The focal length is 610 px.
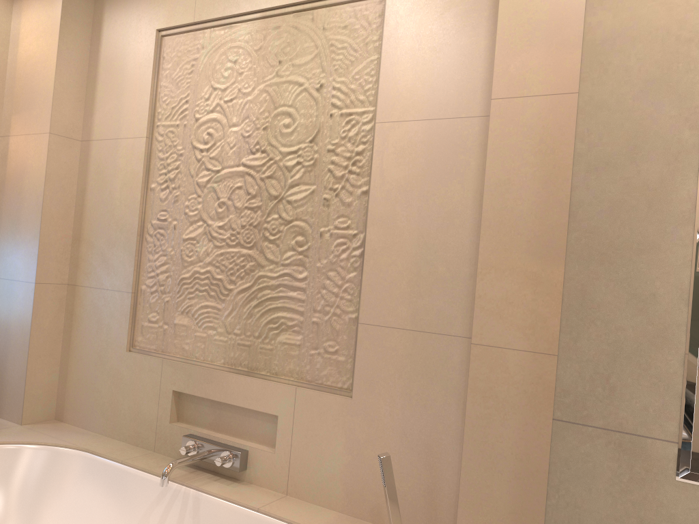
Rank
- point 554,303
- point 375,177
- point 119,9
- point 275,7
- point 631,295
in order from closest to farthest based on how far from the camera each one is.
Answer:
point 631,295 → point 554,303 → point 375,177 → point 275,7 → point 119,9

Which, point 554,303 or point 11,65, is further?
point 11,65

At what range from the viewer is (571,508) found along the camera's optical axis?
0.71 meters

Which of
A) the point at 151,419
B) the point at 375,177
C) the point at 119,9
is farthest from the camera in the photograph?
the point at 119,9

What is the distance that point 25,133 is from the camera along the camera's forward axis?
266cm

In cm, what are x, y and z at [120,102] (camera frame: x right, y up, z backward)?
(-97, 68, -257)

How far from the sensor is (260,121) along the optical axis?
87.0 inches

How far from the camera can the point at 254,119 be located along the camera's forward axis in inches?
87.5

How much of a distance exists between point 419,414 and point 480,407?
288mm

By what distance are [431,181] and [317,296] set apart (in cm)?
55

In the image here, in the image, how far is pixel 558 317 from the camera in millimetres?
1463

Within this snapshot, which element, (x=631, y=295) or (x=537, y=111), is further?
(x=537, y=111)

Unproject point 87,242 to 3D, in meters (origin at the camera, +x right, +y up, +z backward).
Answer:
(-1.14, 0.08, -2.63)

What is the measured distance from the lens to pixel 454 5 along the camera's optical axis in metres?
1.81

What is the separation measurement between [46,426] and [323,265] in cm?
147

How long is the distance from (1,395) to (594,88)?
2.74 meters

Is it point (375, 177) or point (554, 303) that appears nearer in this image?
point (554, 303)

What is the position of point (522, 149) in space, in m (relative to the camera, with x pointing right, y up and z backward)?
(0.44, 0.28, -1.53)

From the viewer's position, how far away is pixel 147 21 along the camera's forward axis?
8.26 ft

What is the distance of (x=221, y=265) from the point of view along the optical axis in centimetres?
227

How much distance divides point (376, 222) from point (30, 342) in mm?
1638

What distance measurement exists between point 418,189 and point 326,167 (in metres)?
0.37

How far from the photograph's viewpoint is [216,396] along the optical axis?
220 cm
